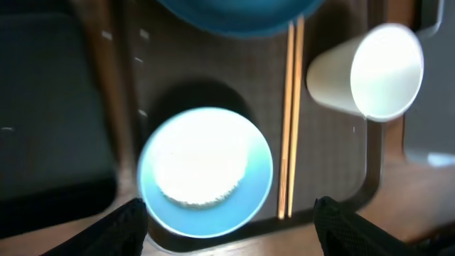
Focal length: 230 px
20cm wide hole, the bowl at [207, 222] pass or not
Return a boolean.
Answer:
True
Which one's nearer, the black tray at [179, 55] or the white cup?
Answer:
Going with the white cup.
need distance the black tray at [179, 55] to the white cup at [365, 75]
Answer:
16.9cm or so.
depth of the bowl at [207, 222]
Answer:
The camera is 23.0cm from the bowl at [207, 222].
